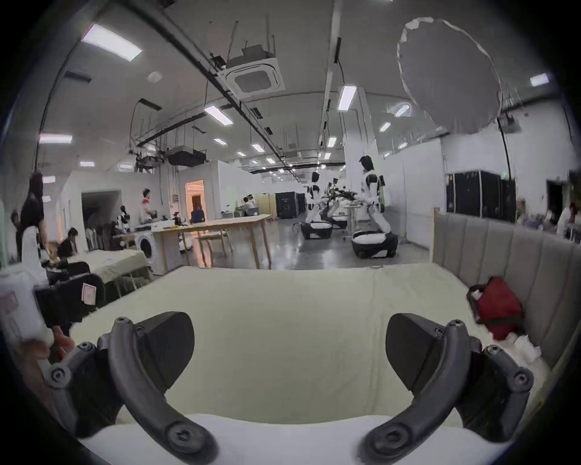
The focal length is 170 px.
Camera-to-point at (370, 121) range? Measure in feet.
Looks like 16ft.

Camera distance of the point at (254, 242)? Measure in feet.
7ft.

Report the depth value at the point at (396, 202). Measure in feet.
10ft from the camera.

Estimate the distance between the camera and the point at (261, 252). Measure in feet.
That's 11ft.

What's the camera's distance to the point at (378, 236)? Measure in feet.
Its depth is about 7ft.

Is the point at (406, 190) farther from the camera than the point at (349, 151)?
nope

